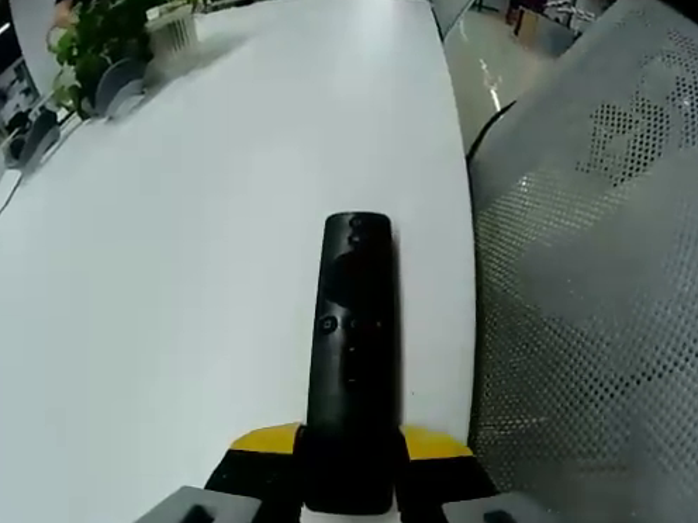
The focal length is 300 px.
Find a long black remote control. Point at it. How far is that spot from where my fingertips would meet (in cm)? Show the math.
Where the fingertips would meet: pixel (346, 392), depth ≈ 12.4 cm
Long black remote control: pixel (348, 436), depth ≈ 10.0 cm
Ahead = object depth − fingertip depth = 10.0 − 12.4 = -2.4 cm
Right of the fingertips ≈ 0.1 cm
Down from the fingertips ≈ 0.9 cm
Straight-line distance = √(ahead² + right² + down²) = √((-2.4)² + 0.1² + 0.9²) = 2.6 cm
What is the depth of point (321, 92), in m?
0.264
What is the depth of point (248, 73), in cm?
30.8
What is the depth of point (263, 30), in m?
0.451
